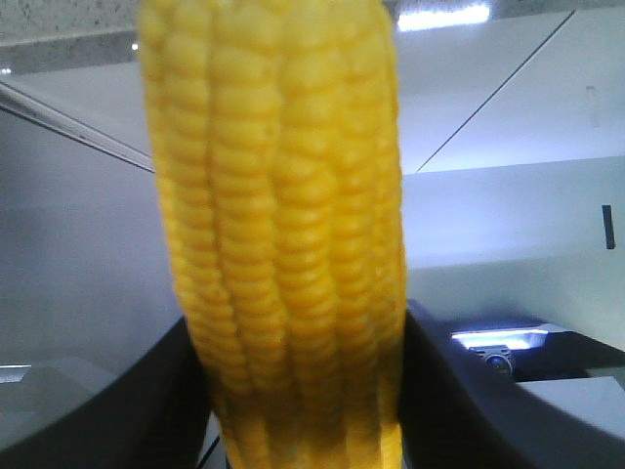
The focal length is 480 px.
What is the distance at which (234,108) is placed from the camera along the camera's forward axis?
0.071 metres

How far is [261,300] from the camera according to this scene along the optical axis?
83 millimetres

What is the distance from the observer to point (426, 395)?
3.14 inches

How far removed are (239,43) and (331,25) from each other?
13 millimetres

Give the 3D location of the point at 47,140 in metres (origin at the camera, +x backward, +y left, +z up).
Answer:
(-0.444, 0.231, 0.069)

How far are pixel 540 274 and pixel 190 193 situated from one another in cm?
114.7

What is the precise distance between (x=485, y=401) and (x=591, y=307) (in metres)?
1.183

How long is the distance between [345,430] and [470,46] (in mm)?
333

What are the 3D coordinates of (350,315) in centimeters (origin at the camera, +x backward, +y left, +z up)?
(-8.6, -0.9, -1.8)

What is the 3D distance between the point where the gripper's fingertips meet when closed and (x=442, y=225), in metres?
1.015

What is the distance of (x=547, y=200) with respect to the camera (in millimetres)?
1067

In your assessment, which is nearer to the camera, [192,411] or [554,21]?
[192,411]

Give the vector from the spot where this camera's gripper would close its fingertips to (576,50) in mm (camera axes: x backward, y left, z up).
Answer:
(-275, -224, 164)

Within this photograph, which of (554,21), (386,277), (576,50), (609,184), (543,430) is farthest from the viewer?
(609,184)

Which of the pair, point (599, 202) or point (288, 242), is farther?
point (599, 202)

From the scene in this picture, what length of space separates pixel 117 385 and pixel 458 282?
1086mm

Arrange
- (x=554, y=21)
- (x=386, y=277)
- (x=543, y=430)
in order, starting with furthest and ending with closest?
(x=554, y=21), (x=386, y=277), (x=543, y=430)

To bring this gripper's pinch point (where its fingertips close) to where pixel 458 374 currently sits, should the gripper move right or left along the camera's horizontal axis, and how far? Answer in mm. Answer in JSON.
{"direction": "right", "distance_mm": 26}

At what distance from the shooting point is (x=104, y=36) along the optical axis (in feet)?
0.889

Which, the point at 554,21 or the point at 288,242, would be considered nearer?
the point at 288,242

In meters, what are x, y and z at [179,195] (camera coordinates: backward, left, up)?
(-0.079, 0.020, 0.003)

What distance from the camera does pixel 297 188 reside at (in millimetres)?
75

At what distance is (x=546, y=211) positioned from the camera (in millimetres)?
1068

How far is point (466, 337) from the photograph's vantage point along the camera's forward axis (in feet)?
3.378

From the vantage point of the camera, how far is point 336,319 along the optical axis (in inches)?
3.38

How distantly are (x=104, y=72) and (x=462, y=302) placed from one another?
3.161 ft

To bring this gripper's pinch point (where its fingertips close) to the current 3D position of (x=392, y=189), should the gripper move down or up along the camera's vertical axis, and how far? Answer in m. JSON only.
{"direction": "up", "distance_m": 0.035}
